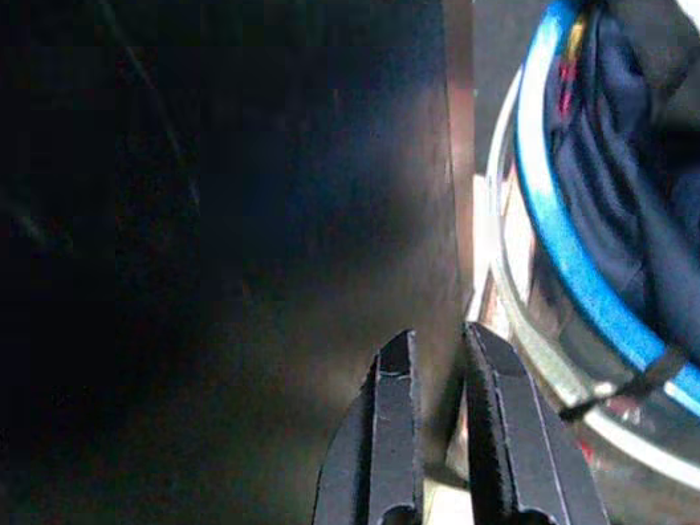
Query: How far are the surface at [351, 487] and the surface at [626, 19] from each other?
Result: 21.7 centimeters
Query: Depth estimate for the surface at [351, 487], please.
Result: 7.2 centimeters
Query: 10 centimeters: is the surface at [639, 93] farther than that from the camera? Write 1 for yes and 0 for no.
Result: 1
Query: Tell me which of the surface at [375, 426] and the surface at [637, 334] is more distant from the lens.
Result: the surface at [637, 334]
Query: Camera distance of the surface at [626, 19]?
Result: 21.0 centimeters
